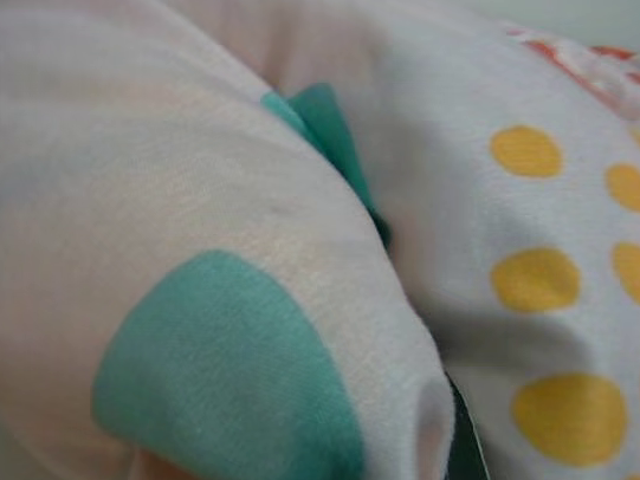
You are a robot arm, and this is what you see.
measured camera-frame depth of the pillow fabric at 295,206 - 6.6 centimeters
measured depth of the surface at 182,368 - 5.7 centimeters
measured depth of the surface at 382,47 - 9.5 centimeters
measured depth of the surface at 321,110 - 10.2 centimeters
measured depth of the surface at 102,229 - 6.0 centimeters
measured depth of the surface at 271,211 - 6.3 centimeters
